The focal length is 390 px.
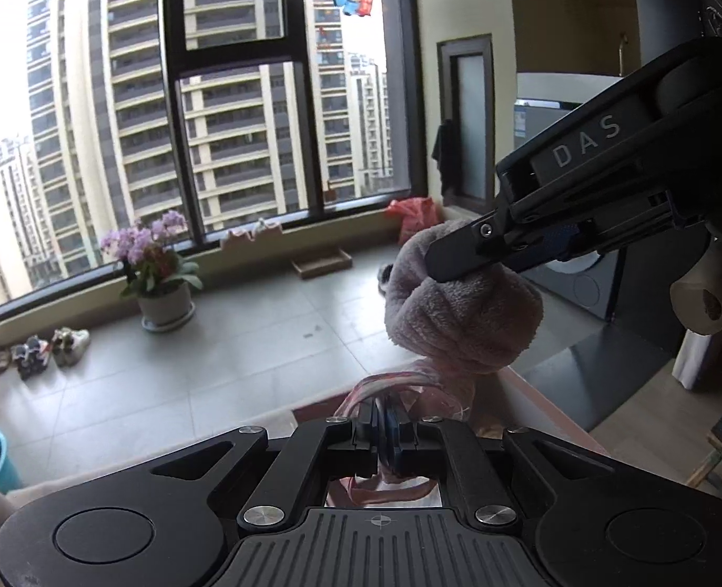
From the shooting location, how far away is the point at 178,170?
5.784 ft

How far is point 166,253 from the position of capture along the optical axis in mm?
1579

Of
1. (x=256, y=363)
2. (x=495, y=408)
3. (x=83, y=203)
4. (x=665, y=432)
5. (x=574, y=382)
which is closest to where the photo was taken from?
(x=495, y=408)

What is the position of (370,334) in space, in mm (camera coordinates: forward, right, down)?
(1456, 35, 151)

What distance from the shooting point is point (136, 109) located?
155.4cm

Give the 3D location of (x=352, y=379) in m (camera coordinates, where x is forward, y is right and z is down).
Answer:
(1.232, -0.028, 0.273)

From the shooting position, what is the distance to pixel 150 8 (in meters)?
1.332

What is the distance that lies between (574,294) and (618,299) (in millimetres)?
209

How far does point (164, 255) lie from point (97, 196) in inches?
23.26

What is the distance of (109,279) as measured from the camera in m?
1.729

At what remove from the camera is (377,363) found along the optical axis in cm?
129.5

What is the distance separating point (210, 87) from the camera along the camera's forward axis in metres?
1.674

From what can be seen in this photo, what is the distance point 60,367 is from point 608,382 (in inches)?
86.84

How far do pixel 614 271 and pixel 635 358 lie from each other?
333 millimetres

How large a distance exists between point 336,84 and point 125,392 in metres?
1.816

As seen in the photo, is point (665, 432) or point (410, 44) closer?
point (665, 432)

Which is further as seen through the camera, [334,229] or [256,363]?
[334,229]

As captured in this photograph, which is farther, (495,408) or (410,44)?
(410,44)

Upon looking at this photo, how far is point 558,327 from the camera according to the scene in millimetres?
1360

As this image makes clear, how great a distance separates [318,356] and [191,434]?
519 mm

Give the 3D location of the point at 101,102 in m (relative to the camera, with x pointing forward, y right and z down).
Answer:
(1.448, -1.283, -0.942)

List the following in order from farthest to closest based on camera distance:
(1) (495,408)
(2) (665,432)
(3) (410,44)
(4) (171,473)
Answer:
1. (3) (410,44)
2. (2) (665,432)
3. (1) (495,408)
4. (4) (171,473)

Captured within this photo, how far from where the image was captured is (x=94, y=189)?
5.278ft
